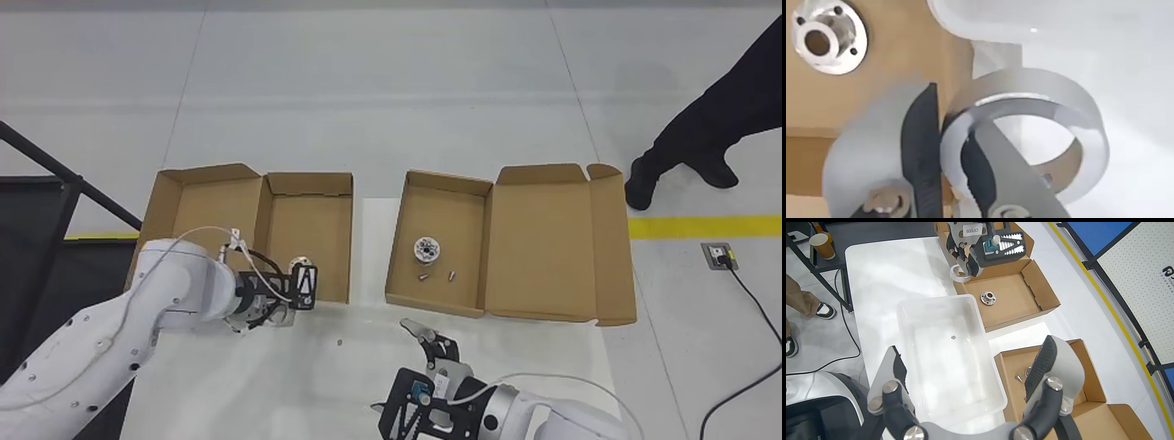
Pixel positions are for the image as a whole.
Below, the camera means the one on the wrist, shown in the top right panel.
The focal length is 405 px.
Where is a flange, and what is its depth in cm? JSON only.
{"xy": [830, 34], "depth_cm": 26.4}
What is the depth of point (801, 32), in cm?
26.7
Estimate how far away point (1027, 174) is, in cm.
11.0
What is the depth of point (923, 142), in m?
0.123
